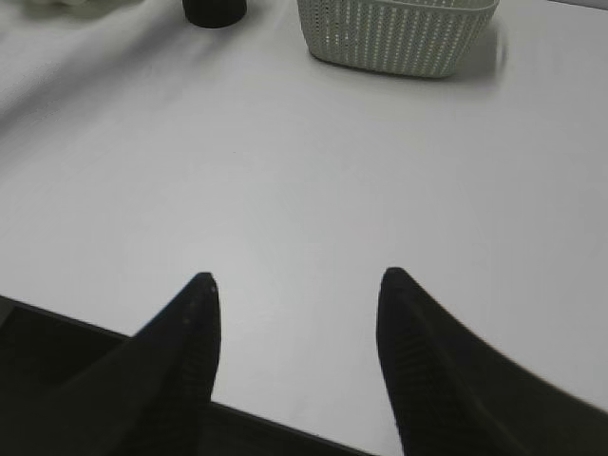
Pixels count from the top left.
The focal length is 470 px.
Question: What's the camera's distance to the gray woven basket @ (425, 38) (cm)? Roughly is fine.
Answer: 46 cm

